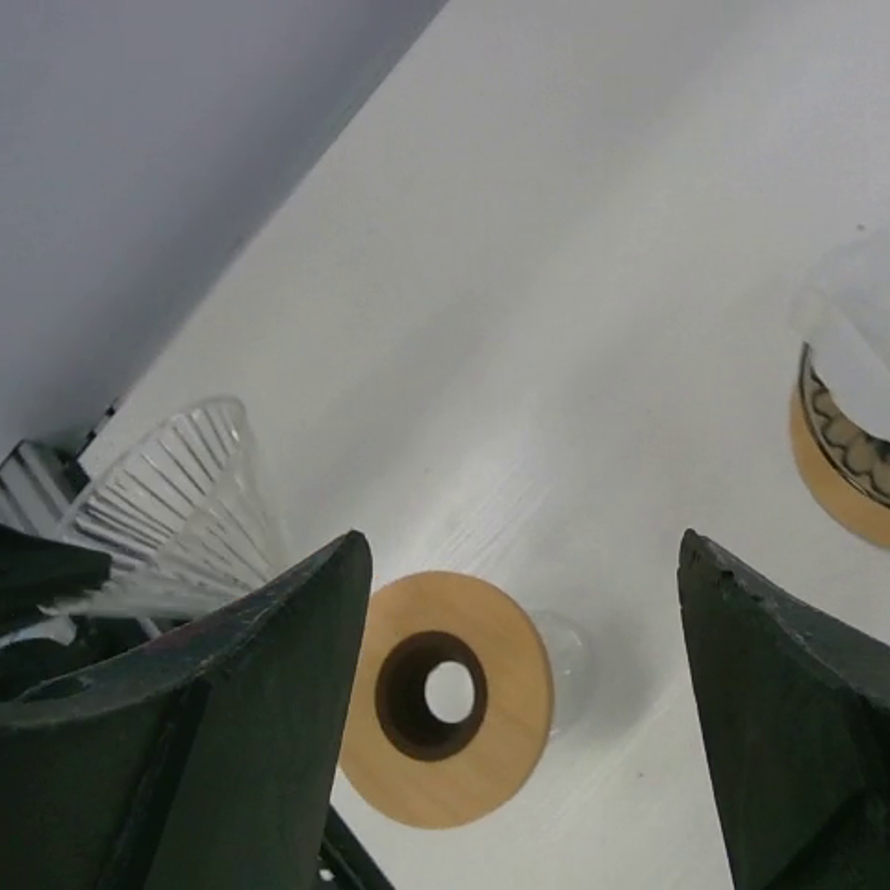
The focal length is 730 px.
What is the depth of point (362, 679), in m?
0.364
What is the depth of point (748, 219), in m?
0.509
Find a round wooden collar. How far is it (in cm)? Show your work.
Pixel: (425, 770)
Edges: (427, 827), (477, 579)
Apparent size = sqrt((477 - 427)^2 + (827 - 579)^2) = 253 px
Actual size ≈ 11.6 cm
Distance = focal length * actual size / apparent size = 730 * 11.6 / 253 = 33.5 cm
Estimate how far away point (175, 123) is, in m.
0.621
